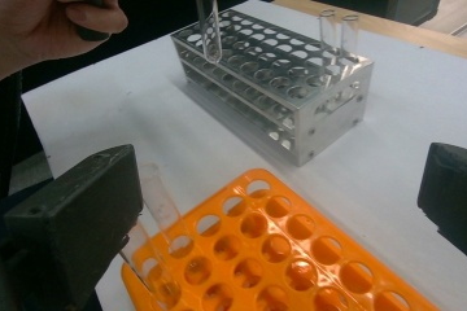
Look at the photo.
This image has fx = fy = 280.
Moving the test tube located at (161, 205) over to the orange plastic rack located at (270, 259) requires a horizontal shift in the frame to the right.
The answer for where the test tube is vertically in the image relative to the orange plastic rack located at (270, 259) is up.
